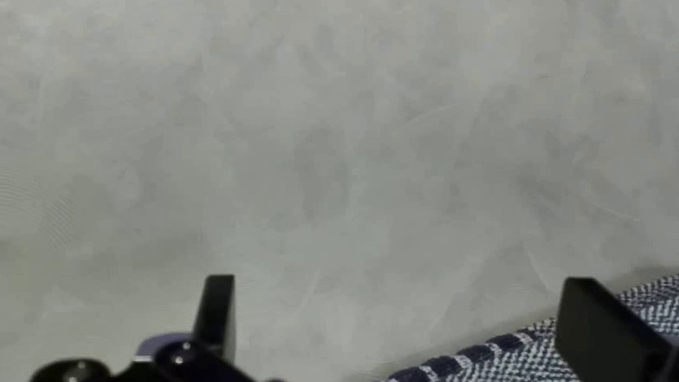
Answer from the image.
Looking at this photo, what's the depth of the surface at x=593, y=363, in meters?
approx. 0.146 m
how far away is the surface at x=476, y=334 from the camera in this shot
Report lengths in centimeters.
approx. 29.5 cm
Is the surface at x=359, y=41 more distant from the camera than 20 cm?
yes
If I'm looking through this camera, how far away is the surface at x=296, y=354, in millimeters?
approx. 253 mm
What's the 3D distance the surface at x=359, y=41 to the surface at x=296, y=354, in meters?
approx. 0.168 m
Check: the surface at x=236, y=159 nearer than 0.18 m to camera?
no
